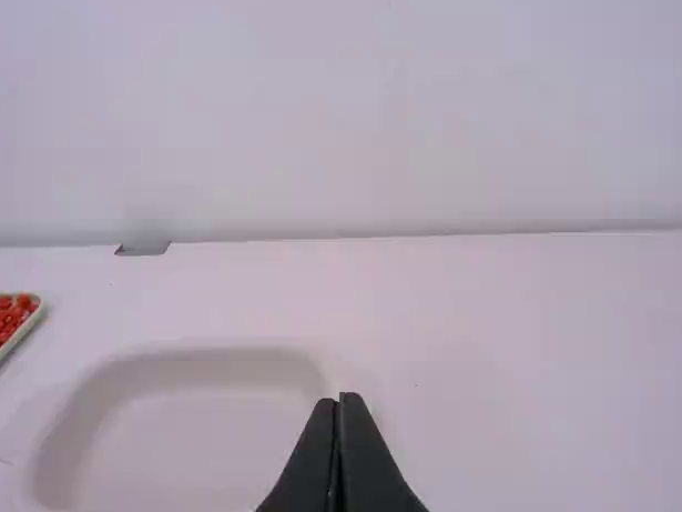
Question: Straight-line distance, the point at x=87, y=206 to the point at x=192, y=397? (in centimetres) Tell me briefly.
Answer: Roughly 36.2 cm.

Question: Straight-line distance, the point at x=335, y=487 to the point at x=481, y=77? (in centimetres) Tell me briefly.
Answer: Roughly 52.4 cm.

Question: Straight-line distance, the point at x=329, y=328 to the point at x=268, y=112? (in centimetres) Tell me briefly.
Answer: Roughly 26.9 cm.

